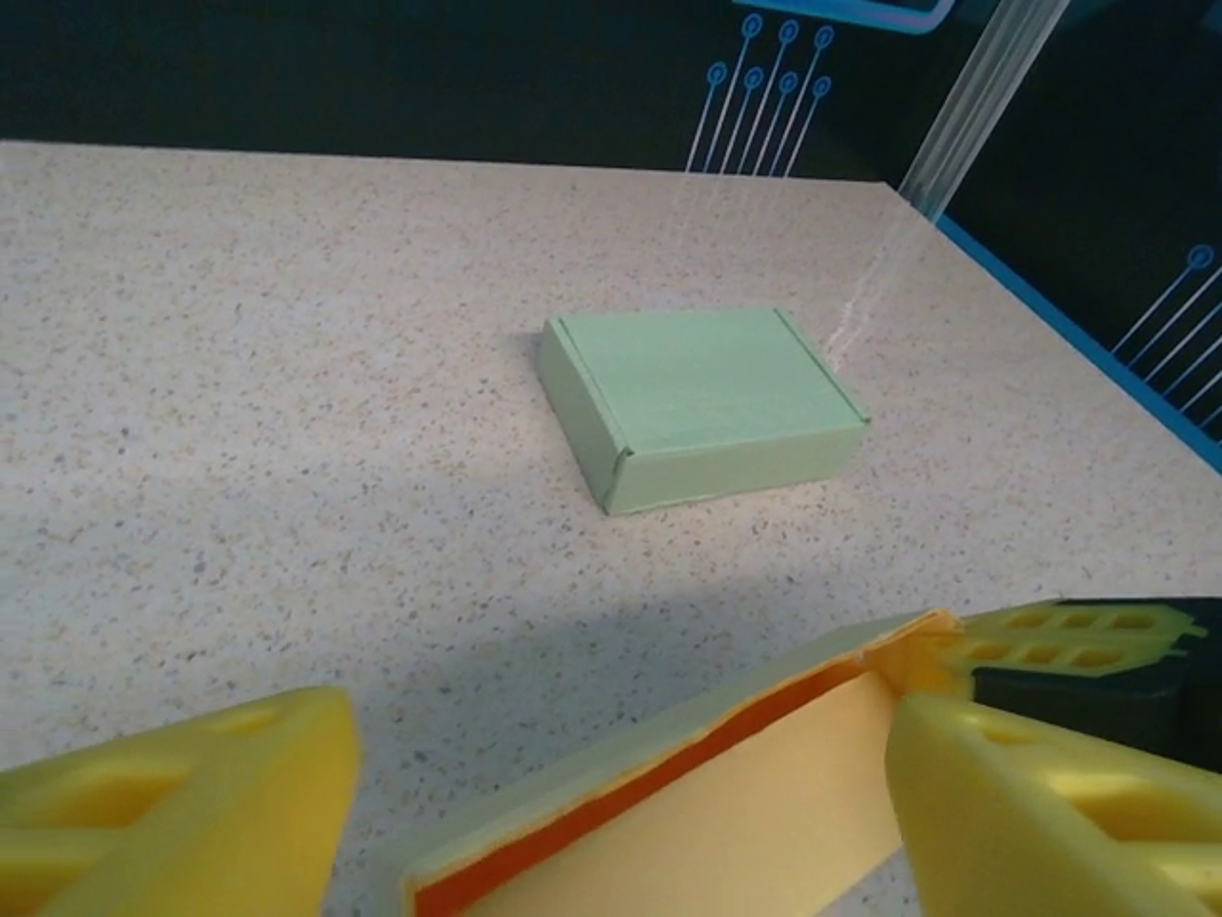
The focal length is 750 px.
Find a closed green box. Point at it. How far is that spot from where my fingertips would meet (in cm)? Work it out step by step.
Where the fingertips would meet: at (621, 730), depth ≈ 9.3 cm
Closed green box: at (697, 402), depth ≈ 37.5 cm
Forward = object depth - fingertip depth = 37.5 - 9.3 = 28.2 cm
Right of the fingertips ≈ 4.2 cm
Down from the fingertips ≈ -6.2 cm
Total distance = sqrt(forward^2 + right^2 + down^2) = sqrt(28.2^2 + 4.2^2 + (-6.2)^2) = 29.2 cm
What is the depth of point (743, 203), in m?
0.650
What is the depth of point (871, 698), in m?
0.195
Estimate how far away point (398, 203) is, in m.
0.515
